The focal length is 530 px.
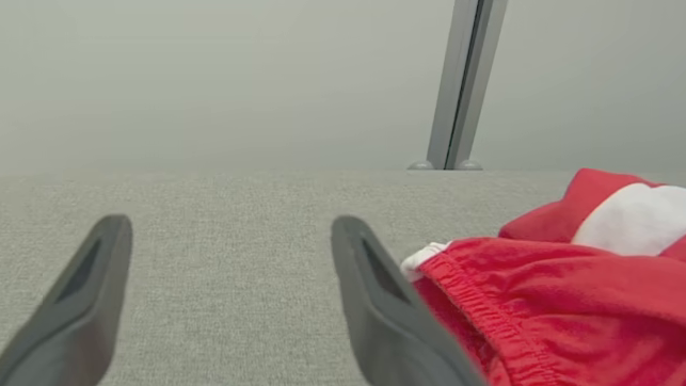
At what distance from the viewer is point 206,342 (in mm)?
262

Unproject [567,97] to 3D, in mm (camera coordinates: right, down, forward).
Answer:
(303, -132, 791)

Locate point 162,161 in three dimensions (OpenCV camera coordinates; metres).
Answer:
(-0.269, -0.048, 0.750)

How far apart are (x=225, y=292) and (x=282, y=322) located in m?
0.041

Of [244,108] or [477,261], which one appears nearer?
[477,261]

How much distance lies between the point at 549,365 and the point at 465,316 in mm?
40

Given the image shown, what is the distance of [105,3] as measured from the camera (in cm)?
63.2

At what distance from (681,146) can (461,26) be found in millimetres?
391

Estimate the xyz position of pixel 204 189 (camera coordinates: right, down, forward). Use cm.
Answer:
(-11.3, -0.3, 41.4)

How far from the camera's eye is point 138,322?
0.268 metres

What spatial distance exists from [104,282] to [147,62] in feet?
2.195

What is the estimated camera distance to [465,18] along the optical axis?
2.351ft

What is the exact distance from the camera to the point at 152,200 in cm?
39.5

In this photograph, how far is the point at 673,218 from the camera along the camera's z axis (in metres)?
0.287

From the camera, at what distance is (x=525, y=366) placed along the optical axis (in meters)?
0.232

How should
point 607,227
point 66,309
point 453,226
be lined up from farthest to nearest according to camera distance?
1. point 453,226
2. point 607,227
3. point 66,309

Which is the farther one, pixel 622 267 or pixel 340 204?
pixel 340 204

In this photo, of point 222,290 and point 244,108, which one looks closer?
point 222,290

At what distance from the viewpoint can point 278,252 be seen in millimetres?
339

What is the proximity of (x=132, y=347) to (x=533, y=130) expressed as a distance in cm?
69.2

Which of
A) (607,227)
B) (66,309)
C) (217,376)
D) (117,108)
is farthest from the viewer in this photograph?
(117,108)

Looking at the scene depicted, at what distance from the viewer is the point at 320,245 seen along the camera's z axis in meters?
0.349

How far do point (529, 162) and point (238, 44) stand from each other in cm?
46.3
